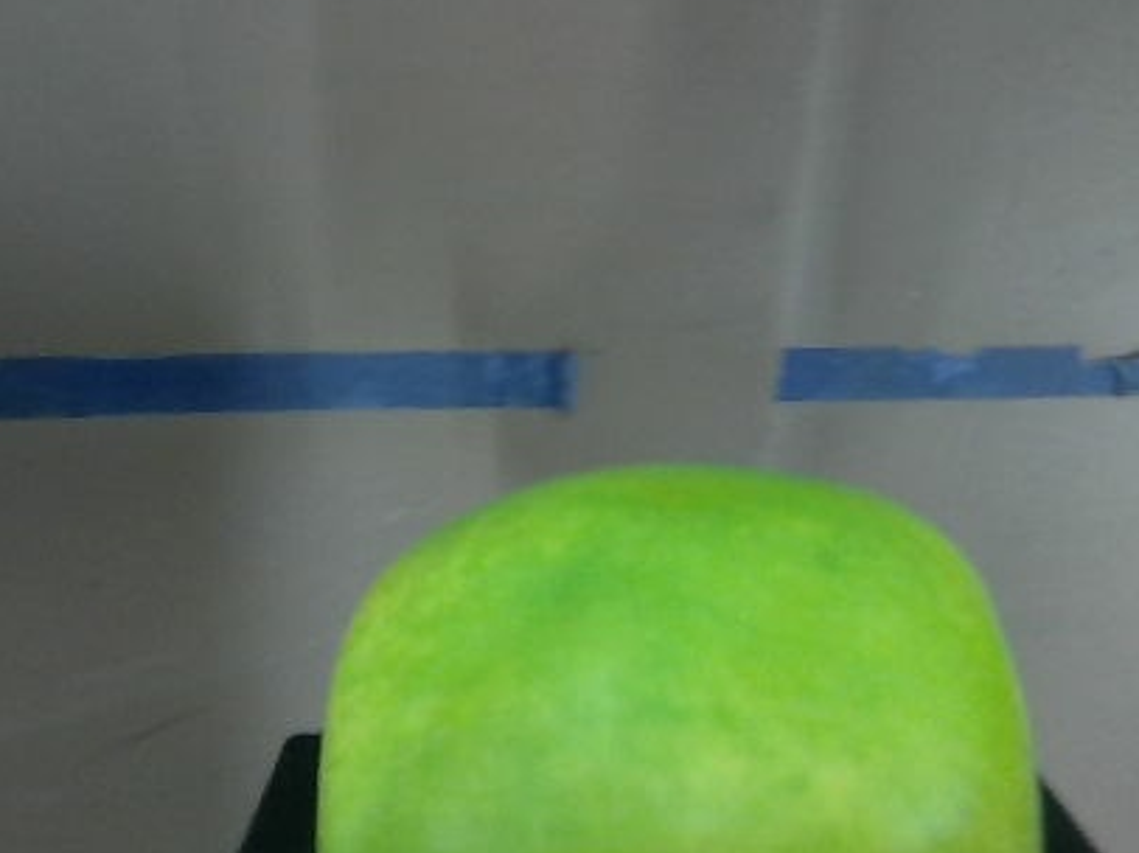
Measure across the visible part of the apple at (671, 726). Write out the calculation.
Physical span ~ 7.5 cm
Edges: (326, 726), (1028, 726)
Span in pixels = 1028 - 326 = 702 px
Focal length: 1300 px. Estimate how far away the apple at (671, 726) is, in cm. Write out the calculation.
Distance = focal length * physical span / span in pixels = 1300 * 7.5 / 702 = 13.9 cm
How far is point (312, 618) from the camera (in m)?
0.223
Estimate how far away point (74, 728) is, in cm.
21.9
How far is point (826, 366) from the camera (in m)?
0.230
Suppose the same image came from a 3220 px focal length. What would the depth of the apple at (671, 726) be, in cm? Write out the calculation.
Distance = focal length * physical span / span in pixels = 3220 * 7.5 / 702 = 34.4 cm
